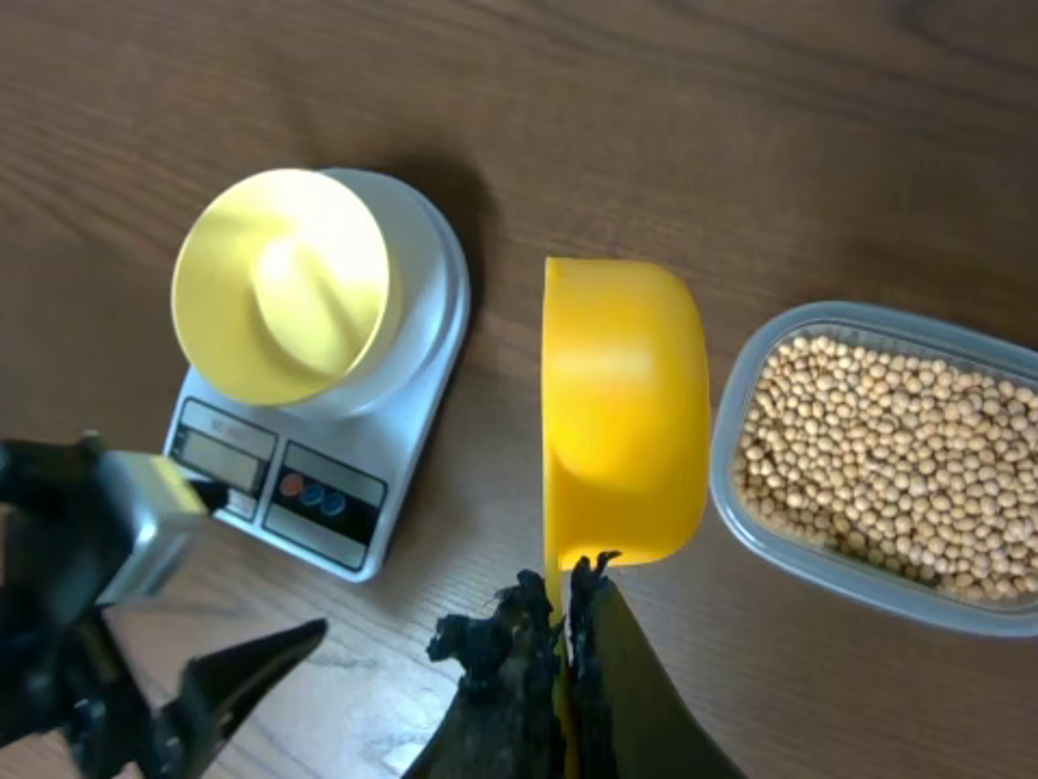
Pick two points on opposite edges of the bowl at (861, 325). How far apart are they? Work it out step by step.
True size ≈ 12.3 cm
Edges: (877, 607), (968, 332)
Size in pixels = √((968 − 877)² + (607 − 332)²) = 290 px
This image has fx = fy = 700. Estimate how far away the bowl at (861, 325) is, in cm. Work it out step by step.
Distance = focal length × true size ÷ size in pixels = 700 × 12.3 ÷ 290 = 29.7 cm
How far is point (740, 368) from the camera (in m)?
0.313
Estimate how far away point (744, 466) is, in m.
0.319
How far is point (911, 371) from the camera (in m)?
0.312
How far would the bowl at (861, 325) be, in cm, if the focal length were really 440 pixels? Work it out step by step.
Distance = focal length × true size ÷ size in pixels = 440 × 12.3 ÷ 290 = 18.7 cm
